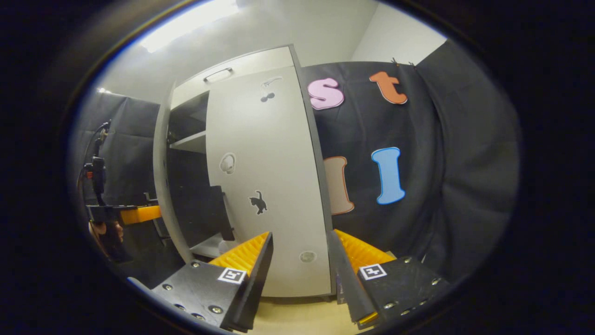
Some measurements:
Looking through the camera, the shelf near (188, 142) is about 0.448 m away.
Between the spot at (377, 227) and the spot at (293, 195), the one lying at greater depth is the spot at (377, 227).
Looking through the camera, the spot at (303, 106) is about 0.330 m away.
The distance between the lens and the spot at (279, 113) is 0.339 m.
From the lens, the spot at (255, 89) is about 0.354 m away.
The distance from the camera to the spot at (285, 272) is 0.332 m.
Between the spot at (293, 195) and the spot at (255, 89), the distance is 0.348 m.
The z-distance from the camera to the spot at (280, 100) is 0.340 m.
